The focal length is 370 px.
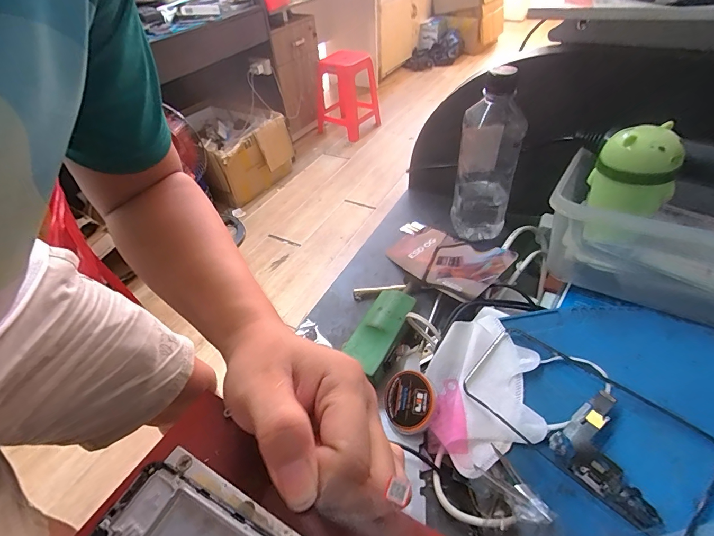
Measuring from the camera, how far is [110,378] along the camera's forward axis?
0.495 metres

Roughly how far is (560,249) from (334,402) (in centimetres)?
26.8

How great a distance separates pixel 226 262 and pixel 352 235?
1.465 meters

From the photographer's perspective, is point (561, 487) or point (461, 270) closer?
point (561, 487)

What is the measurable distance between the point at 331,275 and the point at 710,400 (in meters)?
1.453

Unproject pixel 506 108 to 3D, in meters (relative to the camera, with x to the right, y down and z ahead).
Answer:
(0.161, -0.171, 0.399)

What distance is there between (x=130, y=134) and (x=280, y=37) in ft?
7.125

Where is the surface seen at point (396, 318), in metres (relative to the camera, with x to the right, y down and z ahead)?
(0.039, 0.048, 0.360)

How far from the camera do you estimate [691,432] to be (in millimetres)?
230

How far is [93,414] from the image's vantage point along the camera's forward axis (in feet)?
1.574

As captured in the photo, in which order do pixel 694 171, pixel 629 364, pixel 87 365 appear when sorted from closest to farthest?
1. pixel 629 364
2. pixel 694 171
3. pixel 87 365

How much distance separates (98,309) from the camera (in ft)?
1.623

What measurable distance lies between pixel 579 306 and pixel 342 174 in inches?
76.91

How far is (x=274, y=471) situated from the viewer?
16.3cm

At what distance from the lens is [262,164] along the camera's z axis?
78.38 inches

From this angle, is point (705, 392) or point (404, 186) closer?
point (705, 392)

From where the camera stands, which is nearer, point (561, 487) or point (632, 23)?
point (561, 487)

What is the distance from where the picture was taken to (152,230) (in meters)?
0.330

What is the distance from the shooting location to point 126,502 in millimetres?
165

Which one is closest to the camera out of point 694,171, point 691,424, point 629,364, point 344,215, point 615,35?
point 691,424

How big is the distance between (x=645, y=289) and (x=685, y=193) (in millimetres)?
110

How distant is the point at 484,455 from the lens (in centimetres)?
27.6

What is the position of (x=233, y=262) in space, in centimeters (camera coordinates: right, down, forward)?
(-10.4, -0.5, 31.3)
